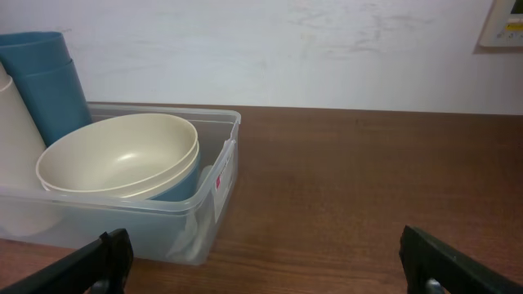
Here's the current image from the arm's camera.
the blue cup near (50, 89) horizontal side vs hand = left
lateral gap to the container near (172, 228) (inches) = 3.1 to the left
EE-frame vertical error the blue cup near (50, 89) (inches) = 0.2 up
